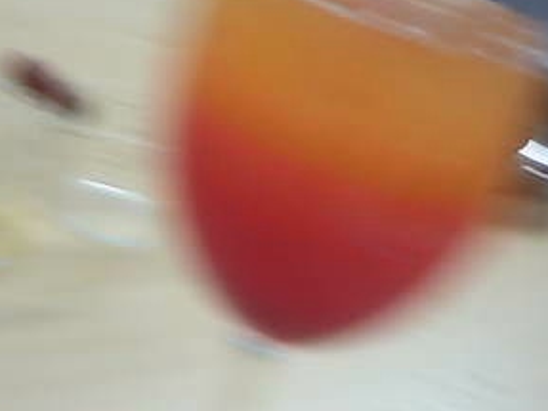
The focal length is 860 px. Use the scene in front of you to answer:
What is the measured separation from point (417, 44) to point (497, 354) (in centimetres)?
31.4

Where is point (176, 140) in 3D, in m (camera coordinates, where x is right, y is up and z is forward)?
(-0.020, 0.013, 0.175)

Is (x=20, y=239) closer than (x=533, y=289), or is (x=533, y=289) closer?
(x=20, y=239)

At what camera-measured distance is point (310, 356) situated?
0.375 meters

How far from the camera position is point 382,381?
37.9 cm

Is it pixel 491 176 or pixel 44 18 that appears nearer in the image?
pixel 491 176

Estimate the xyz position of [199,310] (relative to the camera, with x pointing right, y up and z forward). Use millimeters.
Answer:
(-33, -46, 376)

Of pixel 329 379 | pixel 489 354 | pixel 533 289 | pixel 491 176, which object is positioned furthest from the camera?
pixel 533 289

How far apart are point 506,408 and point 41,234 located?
0.225 metres

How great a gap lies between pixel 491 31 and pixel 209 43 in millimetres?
50

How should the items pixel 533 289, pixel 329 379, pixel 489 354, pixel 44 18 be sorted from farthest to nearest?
pixel 44 18 → pixel 533 289 → pixel 489 354 → pixel 329 379

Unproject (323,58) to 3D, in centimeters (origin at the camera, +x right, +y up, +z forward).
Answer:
(0.8, 2.5, 15.1)

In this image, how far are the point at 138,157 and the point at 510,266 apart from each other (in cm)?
23.0

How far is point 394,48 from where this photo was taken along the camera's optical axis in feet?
0.489

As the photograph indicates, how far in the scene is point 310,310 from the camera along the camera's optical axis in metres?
0.181

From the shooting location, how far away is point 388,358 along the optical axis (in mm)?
396

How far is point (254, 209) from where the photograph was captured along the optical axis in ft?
0.544

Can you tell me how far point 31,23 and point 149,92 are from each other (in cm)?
10.3

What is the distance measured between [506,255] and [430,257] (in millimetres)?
380

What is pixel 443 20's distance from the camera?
149 millimetres

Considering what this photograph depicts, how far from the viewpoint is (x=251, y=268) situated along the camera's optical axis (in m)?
0.175

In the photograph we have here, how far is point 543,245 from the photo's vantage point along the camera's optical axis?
22.56 inches

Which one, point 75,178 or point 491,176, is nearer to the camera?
point 491,176
